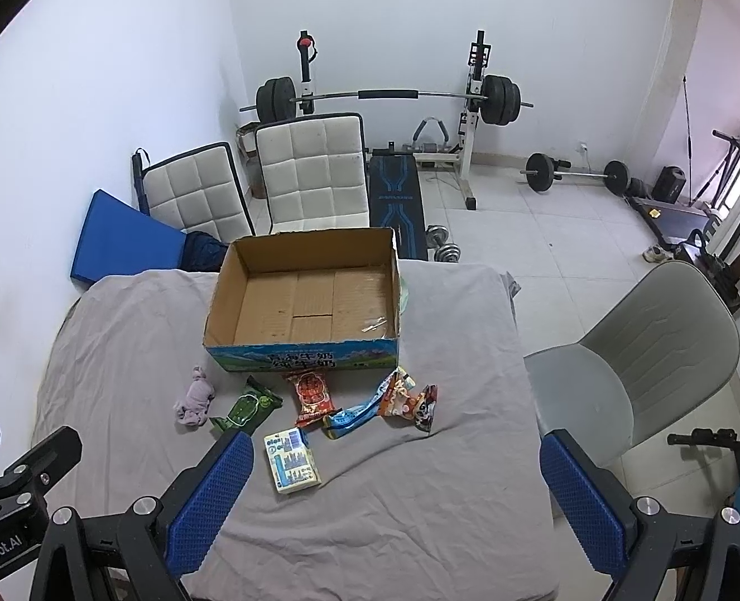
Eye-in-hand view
Query: The blue wrapper at 352,414 closer than the empty cardboard box at 310,297? (yes/no)
Result: Yes
Query: Of the two, the red packet at 313,392 and the small white-blue carton at 292,460, which one is farther back?
Result: The red packet
Query: Say how far the empty cardboard box at 310,297 is from pixel 680,381. Measure in cm.
Result: 94.8cm
Query: Check whether the grey chair at 639,361 lies at a greater depth than the green packet at 246,406. (yes/no)
Result: Yes
Query: I need to know which is nearer the camera, pixel 659,436 or the crumpled lilac cloth at 196,400.
Result: The crumpled lilac cloth at 196,400
